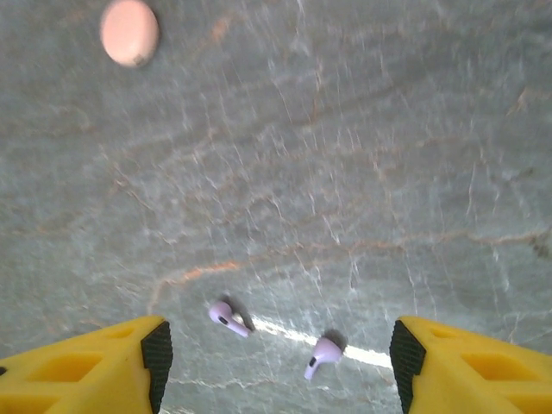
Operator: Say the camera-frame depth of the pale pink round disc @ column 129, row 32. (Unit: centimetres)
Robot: 25.0 centimetres
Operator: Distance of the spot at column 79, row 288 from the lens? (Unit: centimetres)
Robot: 31.5 centimetres
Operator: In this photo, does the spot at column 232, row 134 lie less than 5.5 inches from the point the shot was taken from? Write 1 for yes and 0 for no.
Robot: 0
